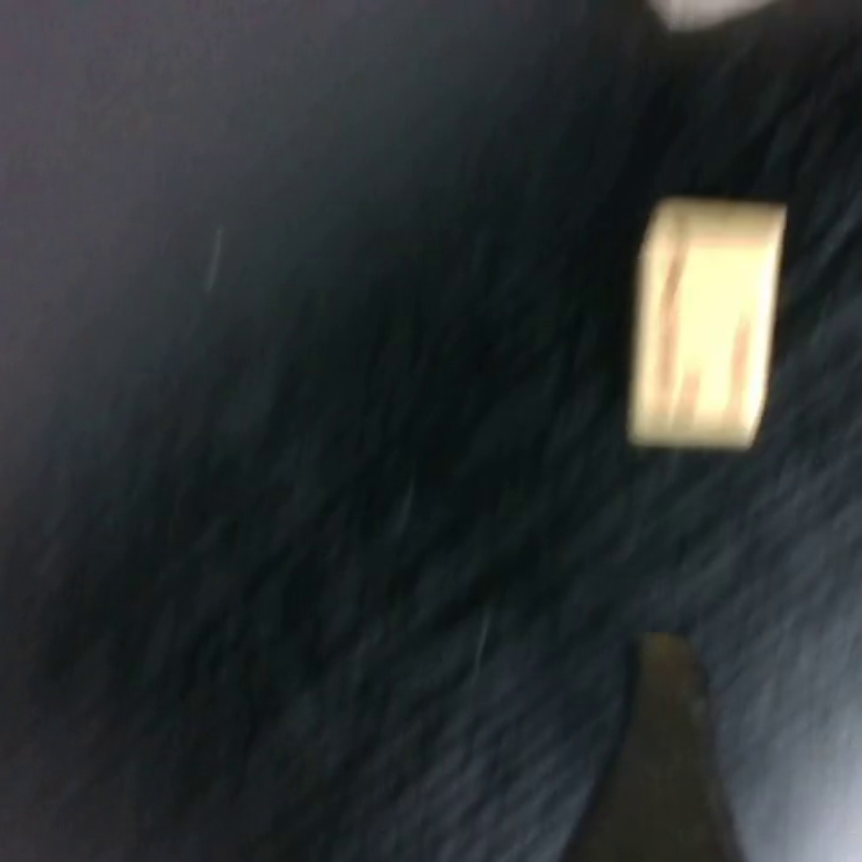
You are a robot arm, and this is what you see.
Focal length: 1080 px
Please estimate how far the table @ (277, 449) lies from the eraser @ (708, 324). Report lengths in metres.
I get 0.08 metres.
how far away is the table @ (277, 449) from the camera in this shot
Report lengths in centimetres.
It's roughly 20 centimetres from the lens.
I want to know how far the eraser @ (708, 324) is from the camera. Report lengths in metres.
Depth: 0.19 metres.
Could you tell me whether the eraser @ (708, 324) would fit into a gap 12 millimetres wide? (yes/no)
No.
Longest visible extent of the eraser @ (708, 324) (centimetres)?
Approximately 4 centimetres.
